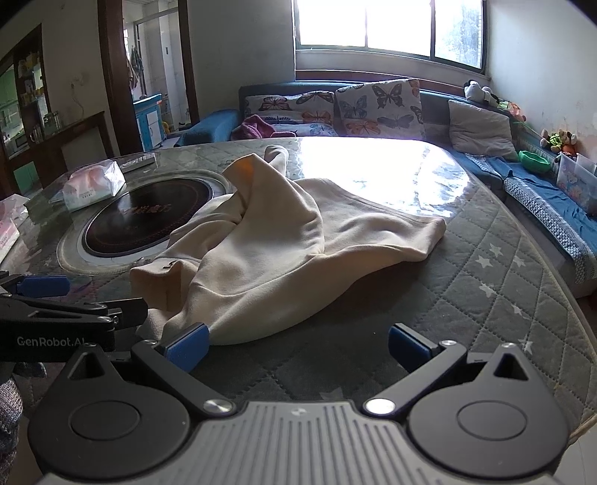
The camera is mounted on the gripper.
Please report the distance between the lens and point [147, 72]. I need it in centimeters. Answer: About 300.2 cm.
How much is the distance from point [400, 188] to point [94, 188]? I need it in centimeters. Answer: That's roughly 55.7 cm.
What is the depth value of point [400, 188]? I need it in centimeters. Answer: It's 41.6 cm away.
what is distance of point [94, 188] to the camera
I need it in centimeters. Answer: Approximately 41.6 cm.
